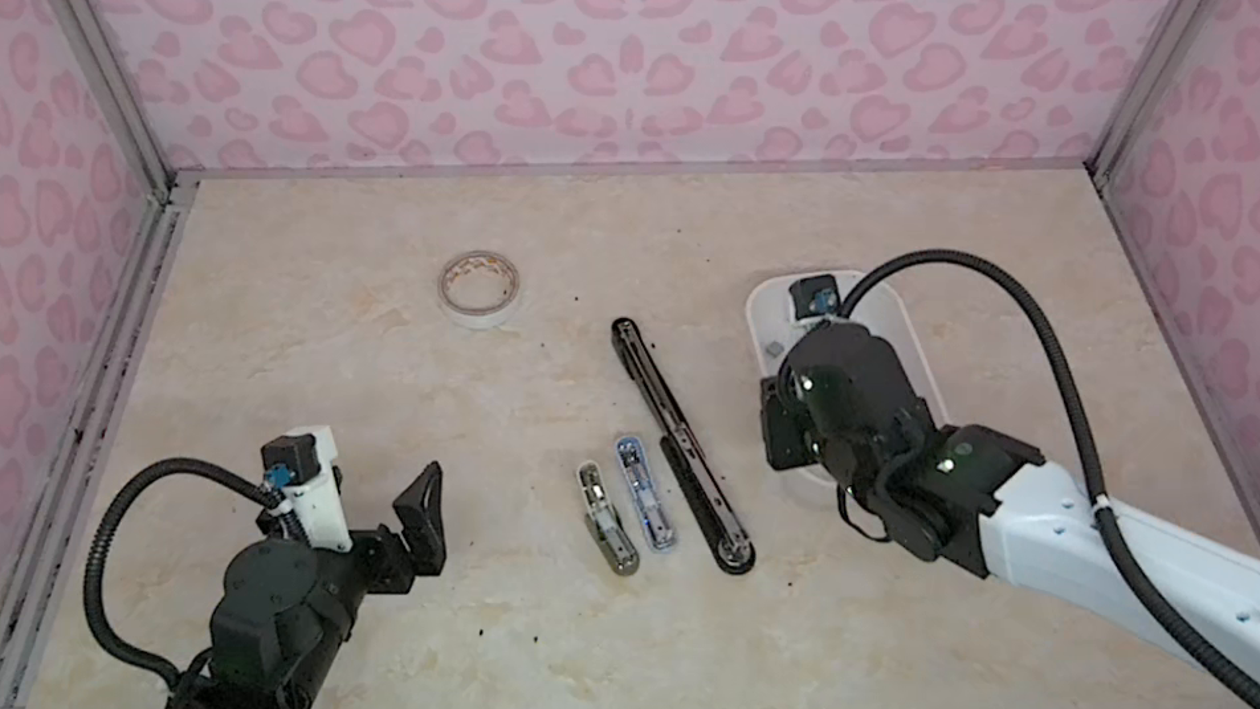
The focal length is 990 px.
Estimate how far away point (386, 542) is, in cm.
71.9
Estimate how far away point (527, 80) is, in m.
1.166
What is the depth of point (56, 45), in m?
1.054
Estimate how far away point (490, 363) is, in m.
1.058
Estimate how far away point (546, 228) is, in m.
1.180
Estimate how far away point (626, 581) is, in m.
0.905
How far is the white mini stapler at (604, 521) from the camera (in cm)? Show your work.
True size ≈ 11.3 cm
Endpoints: (577, 466), (632, 576)
Size in the image = √((632 − 577)² + (576 − 466)²) = 123 px
Depth = focal length × true size ÷ size in the image = 990 × 11.3 ÷ 123 = 91.0 cm
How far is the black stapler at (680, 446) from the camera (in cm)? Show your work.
True size ≈ 28.8 cm
Endpoints: (616, 317), (744, 574)
Size in the image = √((744 − 616)² + (574 − 317)²) = 287 px
Depth = focal length × true size ÷ size in the image = 990 × 28.8 ÷ 287 = 99.3 cm
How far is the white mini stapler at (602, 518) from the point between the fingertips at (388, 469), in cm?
21.4
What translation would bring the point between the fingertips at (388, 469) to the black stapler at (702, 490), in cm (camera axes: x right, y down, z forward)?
27.5, 4.4, 11.3
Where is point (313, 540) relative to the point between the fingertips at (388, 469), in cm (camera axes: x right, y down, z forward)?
-3.9, 3.3, -8.9
